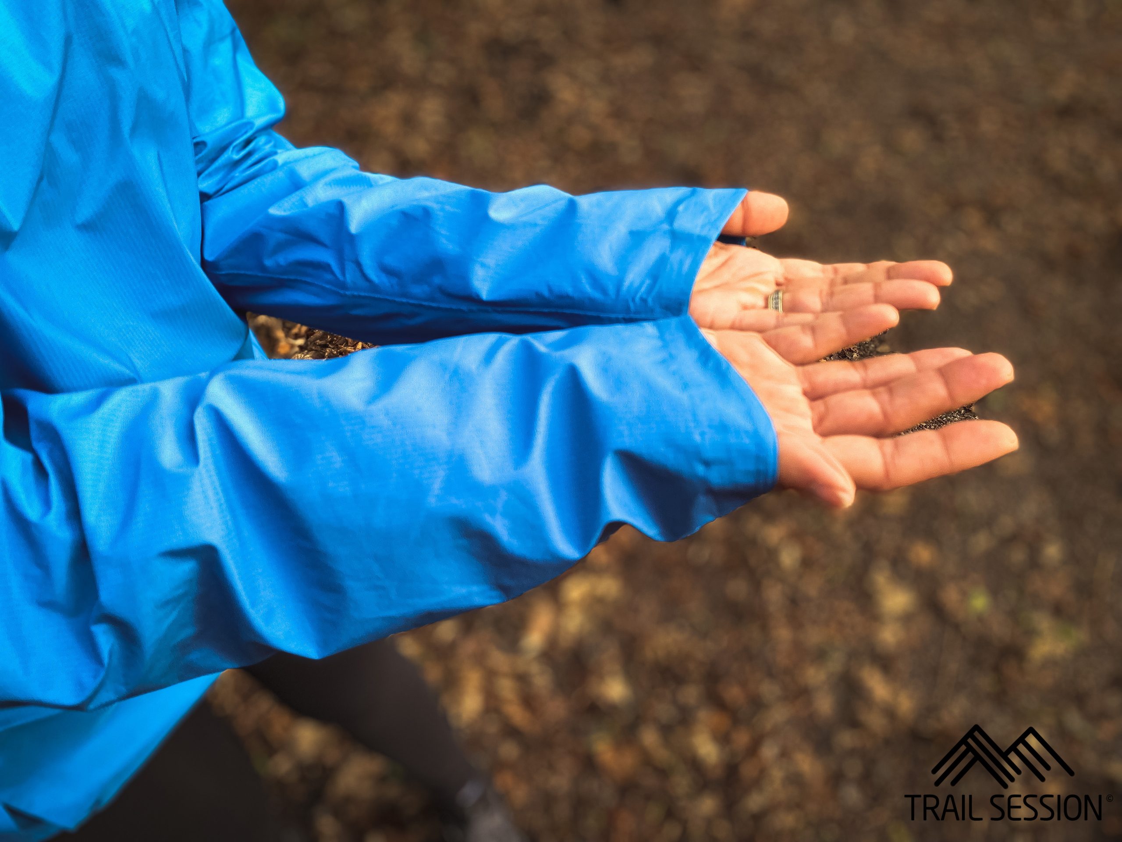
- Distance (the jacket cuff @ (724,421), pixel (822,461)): 48 mm
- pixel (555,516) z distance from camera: 463 mm
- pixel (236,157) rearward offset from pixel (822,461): 96 mm
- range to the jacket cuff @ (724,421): 458 mm
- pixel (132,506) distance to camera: 446 mm
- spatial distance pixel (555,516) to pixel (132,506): 184 mm
